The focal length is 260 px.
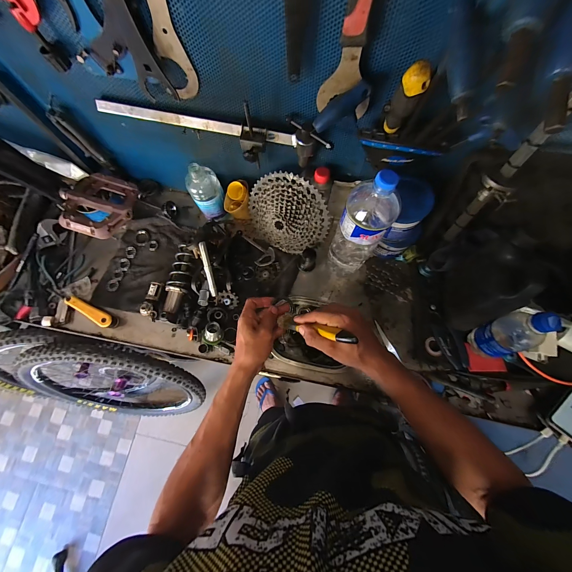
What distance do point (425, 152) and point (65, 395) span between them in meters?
1.574

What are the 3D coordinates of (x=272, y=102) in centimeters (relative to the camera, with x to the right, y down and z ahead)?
(-2.3, -30.5, 42.8)

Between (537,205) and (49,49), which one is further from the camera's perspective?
(537,205)

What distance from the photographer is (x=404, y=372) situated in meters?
0.395

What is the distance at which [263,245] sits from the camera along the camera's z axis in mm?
669

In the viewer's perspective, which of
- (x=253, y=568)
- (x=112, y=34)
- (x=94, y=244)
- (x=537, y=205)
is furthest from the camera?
(x=94, y=244)

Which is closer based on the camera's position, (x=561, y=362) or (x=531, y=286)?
(x=531, y=286)

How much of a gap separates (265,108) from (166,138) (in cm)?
23.4

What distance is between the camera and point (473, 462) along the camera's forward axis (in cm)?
33.7

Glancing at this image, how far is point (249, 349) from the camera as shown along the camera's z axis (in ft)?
1.383

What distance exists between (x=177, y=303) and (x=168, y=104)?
0.396 m

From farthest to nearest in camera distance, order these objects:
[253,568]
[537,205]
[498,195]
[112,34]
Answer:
[537,205], [498,195], [112,34], [253,568]

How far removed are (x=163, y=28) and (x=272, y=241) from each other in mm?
410

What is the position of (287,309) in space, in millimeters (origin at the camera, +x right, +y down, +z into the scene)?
(3, 47, 511)

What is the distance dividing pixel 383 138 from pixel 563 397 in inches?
25.00

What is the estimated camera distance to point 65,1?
330 mm

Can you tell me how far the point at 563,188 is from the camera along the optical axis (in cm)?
47.8

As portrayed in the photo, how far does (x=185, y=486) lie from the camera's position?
34.7 cm

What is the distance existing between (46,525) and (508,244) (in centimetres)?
208.2

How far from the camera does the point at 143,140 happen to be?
1.864 ft

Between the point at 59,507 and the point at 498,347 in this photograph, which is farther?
the point at 59,507

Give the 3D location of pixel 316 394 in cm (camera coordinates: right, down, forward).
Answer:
(15.8, 55.9, 133.4)

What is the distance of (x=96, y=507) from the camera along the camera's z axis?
48.60 inches
